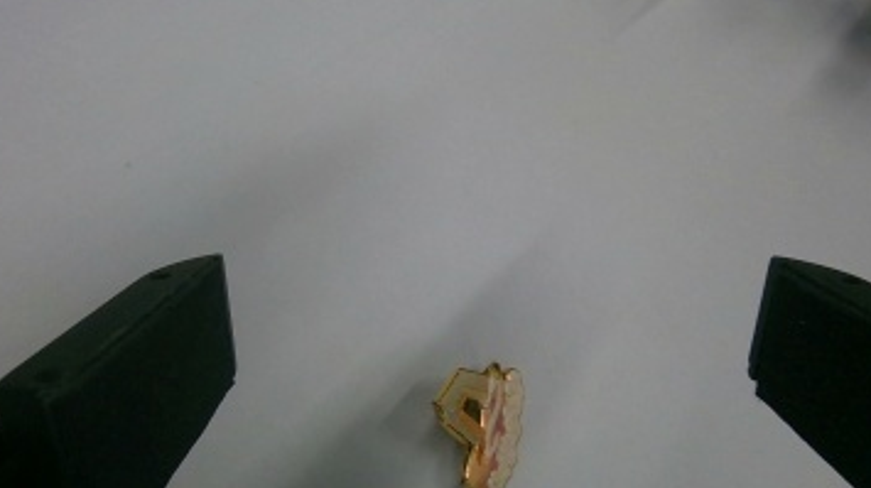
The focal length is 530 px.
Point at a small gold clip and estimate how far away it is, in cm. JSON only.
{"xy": [477, 403], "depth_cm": 15.0}
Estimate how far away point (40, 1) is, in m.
0.18
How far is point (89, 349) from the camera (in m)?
0.06
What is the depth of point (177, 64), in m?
0.18
